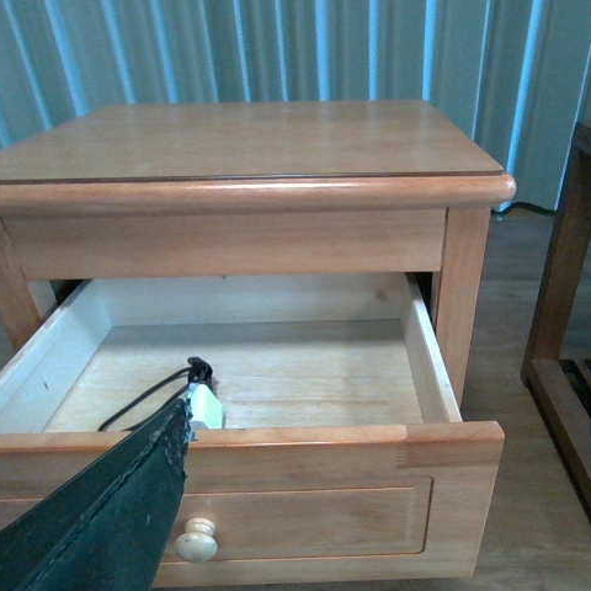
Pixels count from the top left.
how far away is the drawer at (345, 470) from the camera in this shot
[1] 45cm
[2] 29cm
2
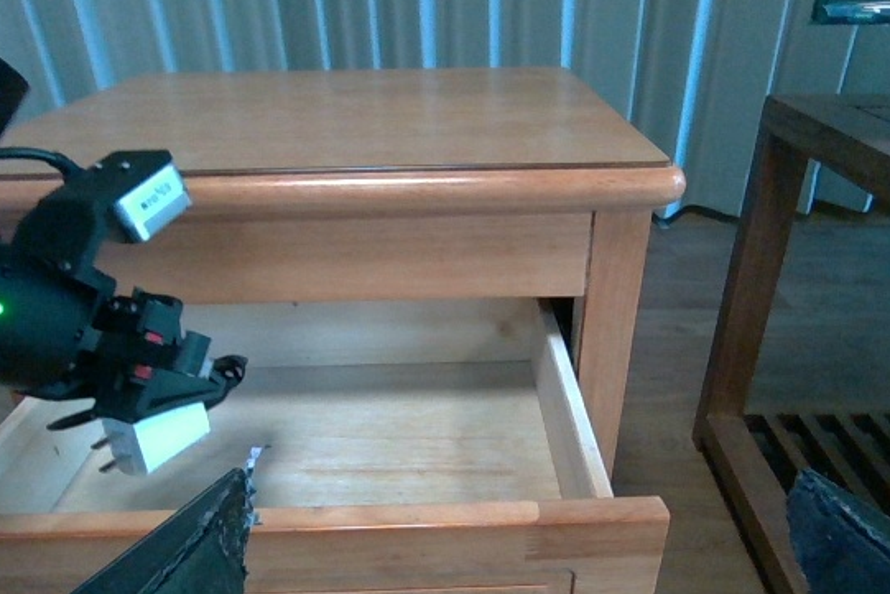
how far away is the drawer at (446, 556) from the camera in this shot
[1] 29cm
[2] 3cm
[3] 13cm
[4] 6cm
1
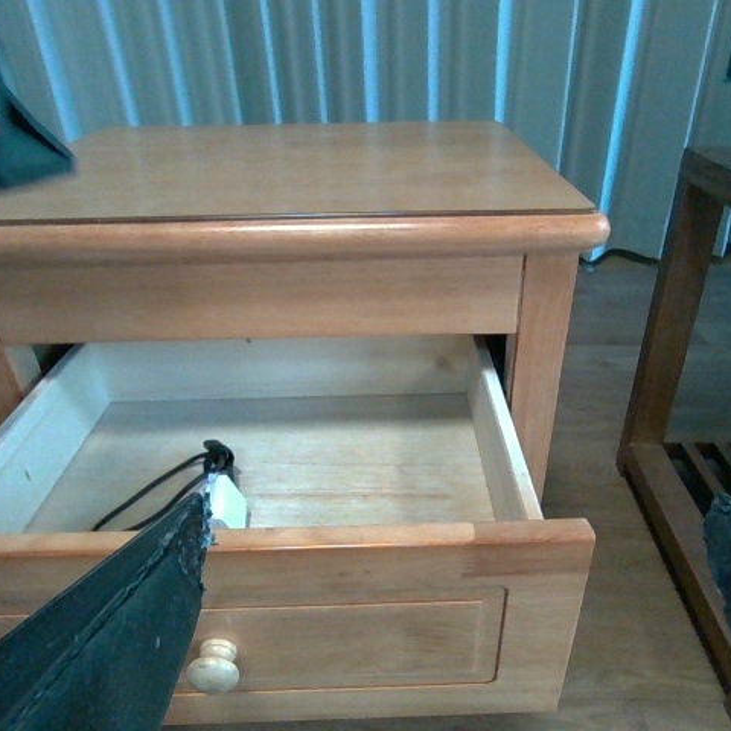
how far away is the drawer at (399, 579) from the camera in this shot
[1] 19cm
[2] 12cm
[3] 29cm
[4] 45cm
3
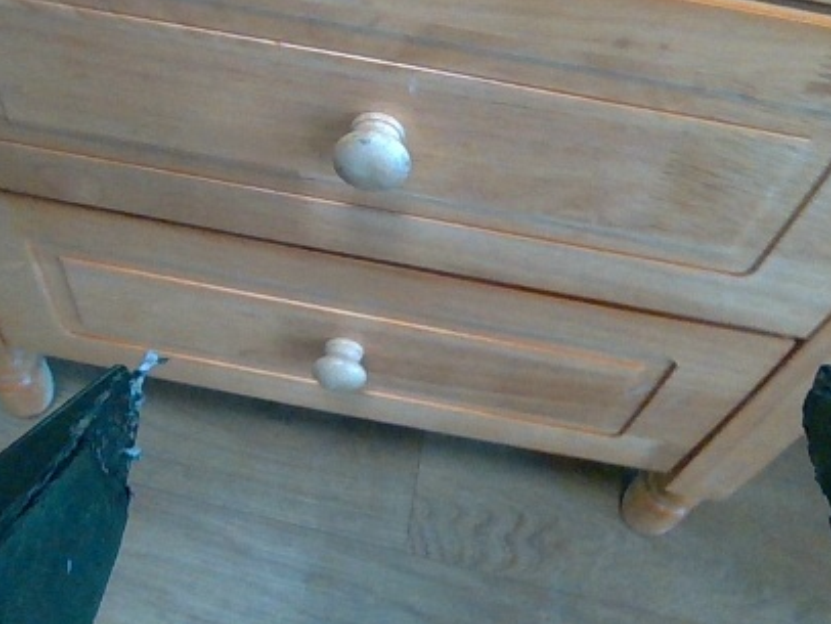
how far away is the drawer at (531, 369) from the camera in this shot
[1] 98cm
[2] 61cm
[3] 38cm
3
